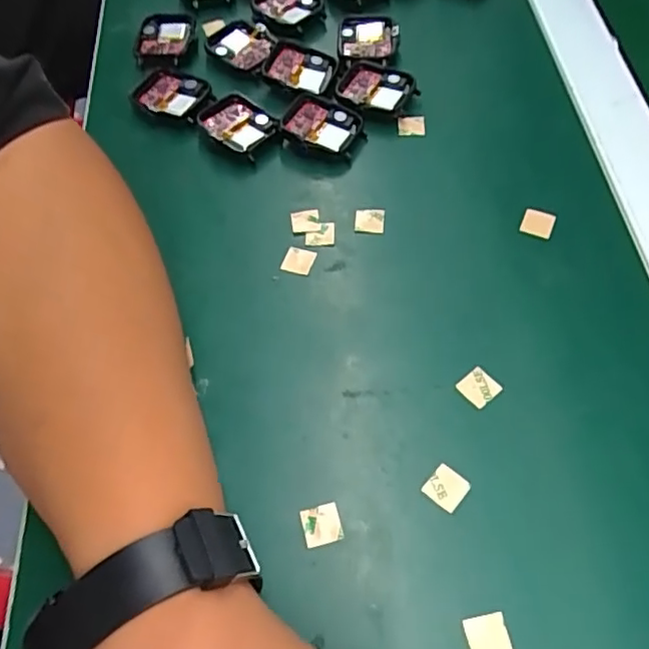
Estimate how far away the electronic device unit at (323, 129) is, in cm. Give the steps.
Edges: (285, 112), (364, 137)
Actual size ≈ 4.8 cm
Size in the image = √((364 − 285)² + (137 − 112)²) = 83 px
Focal length ≈ 610 px
Depth = focal length × actual size ÷ size in the image = 610 × 4.8 ÷ 83 = 35.3 cm
